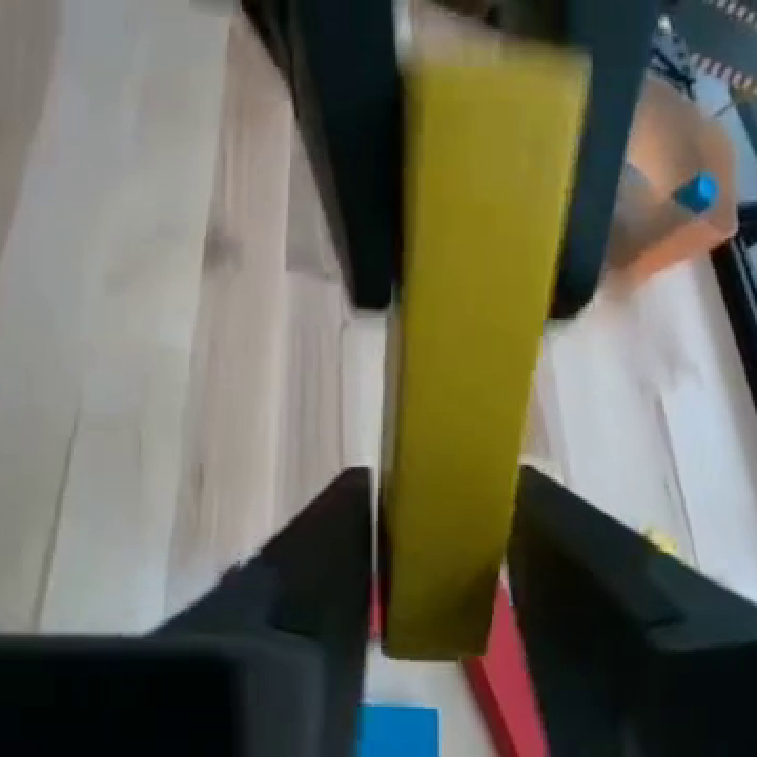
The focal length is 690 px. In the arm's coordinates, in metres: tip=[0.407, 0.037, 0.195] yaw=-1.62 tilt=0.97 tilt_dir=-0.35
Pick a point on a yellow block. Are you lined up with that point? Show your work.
Yellow block: pixel (467, 318)
Going straight down, the gripper lands at: (190, 672)
Gap right in the picture ≈ -0.020 m, after correcting for the viewing angle (in raw pixels, the point is right of the landing spot)
Gap up in the picture ≈ 0.000 m
Picture right, in the arm's axes = (cos(yaw), sin(yaw)) = (cos(-1.62), sin(-1.62)) = (-0.049, -0.999)
Picture up, in the arm's axes = (-sin(yaw), cos(yaw)) = (0.999, -0.049)
Move = gap right × picture right + gap up × picture up = -0.020 × (-0.049, -0.999) + 0.000 × (0.999, -0.049) = (0.001, 0.020) m
Target = tip + move = (0.407, 0.037) + (0.001, 0.020) = (0.408, 0.057) m
Distance to move = √(0.001² + 0.020²) = 0.02002 m
Lined up (within 0.02 m)? 0.02002 ≥ 0.02, so no
